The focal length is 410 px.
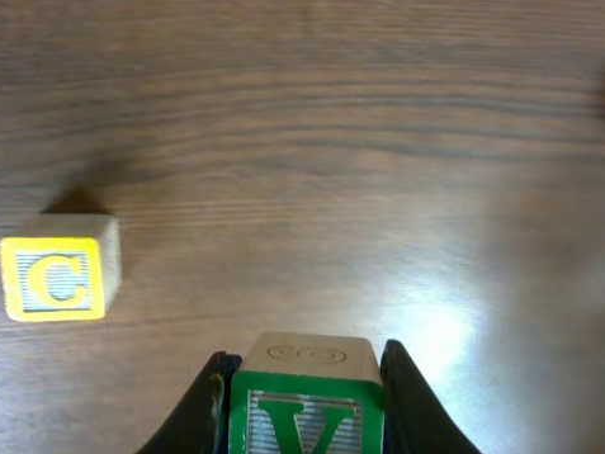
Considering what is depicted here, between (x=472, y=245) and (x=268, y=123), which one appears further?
(x=472, y=245)

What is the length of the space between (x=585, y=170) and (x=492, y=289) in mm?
73

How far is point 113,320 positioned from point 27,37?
0.11 m

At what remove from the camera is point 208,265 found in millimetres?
176

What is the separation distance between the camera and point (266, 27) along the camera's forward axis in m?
0.16

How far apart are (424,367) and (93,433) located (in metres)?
0.16

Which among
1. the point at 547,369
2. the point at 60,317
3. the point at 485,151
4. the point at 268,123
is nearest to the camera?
the point at 60,317

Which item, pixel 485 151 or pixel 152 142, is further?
pixel 485 151

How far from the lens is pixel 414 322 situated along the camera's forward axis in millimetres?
206

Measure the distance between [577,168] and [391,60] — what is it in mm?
111

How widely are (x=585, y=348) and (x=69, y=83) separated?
289 mm

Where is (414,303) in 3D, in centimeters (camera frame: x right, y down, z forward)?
(5.5, 3.8, 20.3)

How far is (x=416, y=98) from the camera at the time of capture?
0.17 meters

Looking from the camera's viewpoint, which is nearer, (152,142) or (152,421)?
(152,142)

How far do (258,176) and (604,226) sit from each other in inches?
7.17

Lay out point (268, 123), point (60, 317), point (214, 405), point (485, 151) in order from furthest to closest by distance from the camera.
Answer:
point (485, 151), point (268, 123), point (60, 317), point (214, 405)

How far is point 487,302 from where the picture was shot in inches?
8.36

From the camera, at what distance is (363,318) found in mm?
200

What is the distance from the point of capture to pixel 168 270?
0.17 m

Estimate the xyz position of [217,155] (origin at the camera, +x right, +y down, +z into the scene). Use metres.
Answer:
(-0.034, -0.029, 0.165)

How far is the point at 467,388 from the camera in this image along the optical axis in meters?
0.23

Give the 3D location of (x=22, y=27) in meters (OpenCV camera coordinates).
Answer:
(-0.097, -0.069, 0.139)

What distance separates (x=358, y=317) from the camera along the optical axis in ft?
0.65
